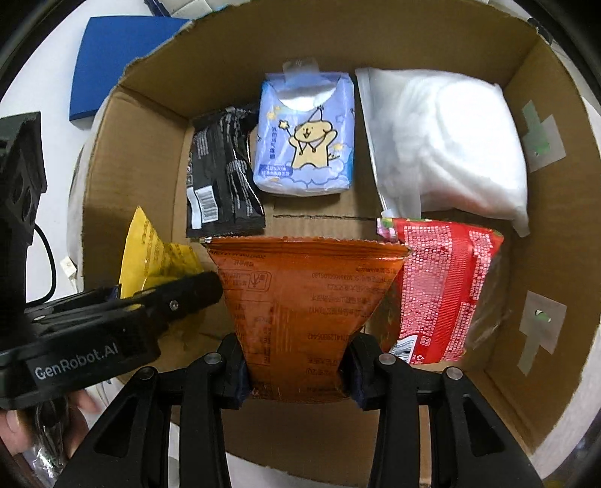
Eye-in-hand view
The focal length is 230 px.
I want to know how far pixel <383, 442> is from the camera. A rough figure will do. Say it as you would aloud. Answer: forty-one millimetres
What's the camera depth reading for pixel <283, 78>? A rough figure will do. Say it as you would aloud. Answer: one hundred forty-one millimetres
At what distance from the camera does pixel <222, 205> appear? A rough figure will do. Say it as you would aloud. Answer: one hundred eighty-three millimetres
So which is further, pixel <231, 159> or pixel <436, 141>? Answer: pixel <231, 159>
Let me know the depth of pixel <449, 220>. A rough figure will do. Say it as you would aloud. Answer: one hundred forty-one millimetres
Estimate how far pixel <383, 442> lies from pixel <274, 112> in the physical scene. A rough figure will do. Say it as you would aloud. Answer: one hundred ninety-three millimetres
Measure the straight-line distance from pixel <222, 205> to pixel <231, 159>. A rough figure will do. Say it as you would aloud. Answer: thirty-nine millimetres
